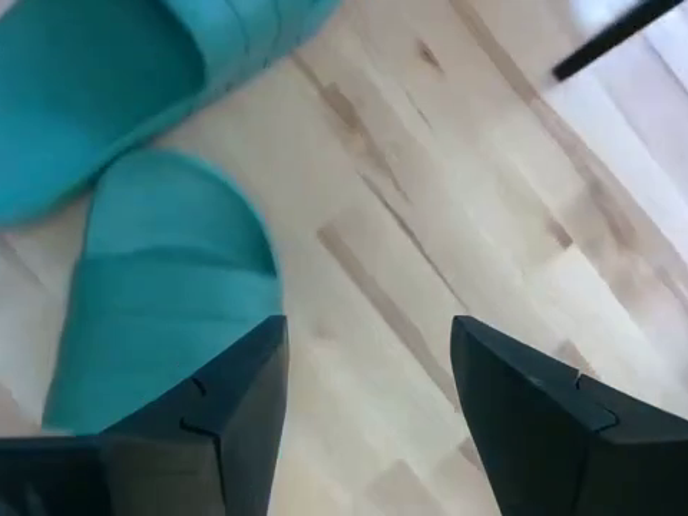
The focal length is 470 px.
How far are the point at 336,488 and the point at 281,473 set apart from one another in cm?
3.3

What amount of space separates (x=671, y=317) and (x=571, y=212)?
0.333ft

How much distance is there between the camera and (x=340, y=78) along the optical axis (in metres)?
0.286

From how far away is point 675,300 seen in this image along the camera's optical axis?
321mm

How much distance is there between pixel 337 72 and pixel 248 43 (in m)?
0.075

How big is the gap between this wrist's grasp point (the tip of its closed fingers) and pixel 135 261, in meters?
0.143

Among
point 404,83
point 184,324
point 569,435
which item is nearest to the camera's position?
point 569,435

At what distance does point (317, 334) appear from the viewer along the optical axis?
276mm

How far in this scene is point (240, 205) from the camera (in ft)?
0.779

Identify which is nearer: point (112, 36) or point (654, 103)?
point (112, 36)

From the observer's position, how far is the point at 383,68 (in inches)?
11.51

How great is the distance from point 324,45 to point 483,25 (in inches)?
4.30

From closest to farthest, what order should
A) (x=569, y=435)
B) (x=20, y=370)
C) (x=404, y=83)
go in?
(x=569, y=435), (x=20, y=370), (x=404, y=83)

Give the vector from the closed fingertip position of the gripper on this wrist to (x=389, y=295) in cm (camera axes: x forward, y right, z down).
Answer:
(17.5, 1.8, 0.5)

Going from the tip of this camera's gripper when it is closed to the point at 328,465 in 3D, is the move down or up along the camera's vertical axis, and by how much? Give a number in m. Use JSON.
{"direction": "down", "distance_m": 0.103}

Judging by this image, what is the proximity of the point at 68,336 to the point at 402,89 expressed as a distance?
229 millimetres

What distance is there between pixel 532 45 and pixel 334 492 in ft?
1.027

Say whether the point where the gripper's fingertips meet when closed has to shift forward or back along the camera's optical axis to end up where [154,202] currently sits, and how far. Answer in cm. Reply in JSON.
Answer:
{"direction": "forward", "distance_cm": 11.4}

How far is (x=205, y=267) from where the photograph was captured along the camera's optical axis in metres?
0.217

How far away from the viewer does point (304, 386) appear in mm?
273

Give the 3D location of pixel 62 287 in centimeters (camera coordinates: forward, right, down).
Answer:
(25.0, -15.3, 1.6)

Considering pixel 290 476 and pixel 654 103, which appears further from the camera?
pixel 654 103

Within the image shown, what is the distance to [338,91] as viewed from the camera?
0.286 metres

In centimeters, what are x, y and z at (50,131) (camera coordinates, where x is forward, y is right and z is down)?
(21.9, -14.0, -6.0)

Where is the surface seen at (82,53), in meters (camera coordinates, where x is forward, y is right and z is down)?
(0.224, -0.127, -0.100)

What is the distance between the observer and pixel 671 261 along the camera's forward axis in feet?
1.058
